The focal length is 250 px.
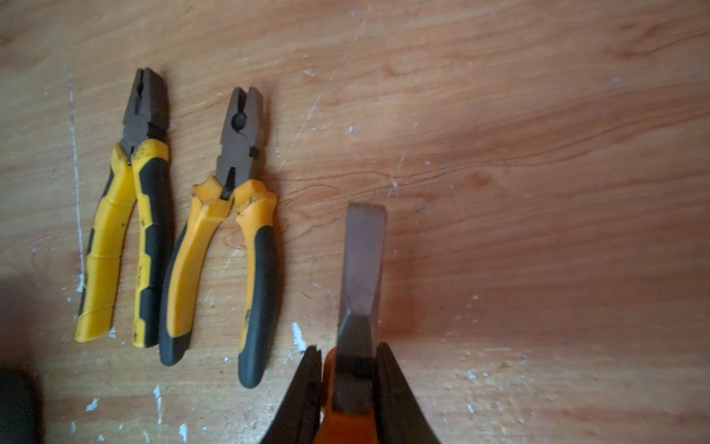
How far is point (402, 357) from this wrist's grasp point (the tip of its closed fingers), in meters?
0.053

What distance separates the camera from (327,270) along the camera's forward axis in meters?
0.149

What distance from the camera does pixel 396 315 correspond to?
138mm

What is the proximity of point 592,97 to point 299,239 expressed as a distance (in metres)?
0.178

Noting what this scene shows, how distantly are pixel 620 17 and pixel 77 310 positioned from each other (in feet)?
1.267

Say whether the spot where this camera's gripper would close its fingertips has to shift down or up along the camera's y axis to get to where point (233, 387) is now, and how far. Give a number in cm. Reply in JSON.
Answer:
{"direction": "down", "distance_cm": 4.6}

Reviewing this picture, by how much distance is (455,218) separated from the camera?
0.139m

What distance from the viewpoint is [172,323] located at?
147 mm

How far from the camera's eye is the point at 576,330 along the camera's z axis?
0.399 ft

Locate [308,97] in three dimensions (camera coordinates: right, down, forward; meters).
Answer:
(-0.026, -0.074, 0.166)

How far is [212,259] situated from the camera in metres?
0.165

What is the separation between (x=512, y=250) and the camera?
13.1 cm

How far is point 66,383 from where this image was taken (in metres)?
0.175

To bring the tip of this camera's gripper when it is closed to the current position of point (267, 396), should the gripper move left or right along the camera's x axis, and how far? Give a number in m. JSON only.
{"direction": "left", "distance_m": 0.048}

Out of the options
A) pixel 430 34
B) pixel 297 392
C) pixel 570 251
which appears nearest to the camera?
pixel 297 392

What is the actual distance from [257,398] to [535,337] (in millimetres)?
156

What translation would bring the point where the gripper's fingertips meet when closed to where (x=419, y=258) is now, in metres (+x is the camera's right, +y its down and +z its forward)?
(0.040, -0.029, 0.044)

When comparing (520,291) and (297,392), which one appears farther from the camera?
(520,291)

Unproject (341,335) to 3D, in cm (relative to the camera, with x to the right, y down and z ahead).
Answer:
(-0.2, 2.9, 6.4)

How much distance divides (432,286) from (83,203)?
0.860ft

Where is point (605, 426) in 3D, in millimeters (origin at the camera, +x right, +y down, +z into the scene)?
(119, 90, 115)

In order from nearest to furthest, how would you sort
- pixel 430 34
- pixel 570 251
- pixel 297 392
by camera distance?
1. pixel 297 392
2. pixel 570 251
3. pixel 430 34

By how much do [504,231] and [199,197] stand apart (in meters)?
0.173

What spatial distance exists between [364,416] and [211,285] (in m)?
0.133

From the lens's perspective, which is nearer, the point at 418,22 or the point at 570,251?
the point at 570,251

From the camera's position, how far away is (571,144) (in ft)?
0.434
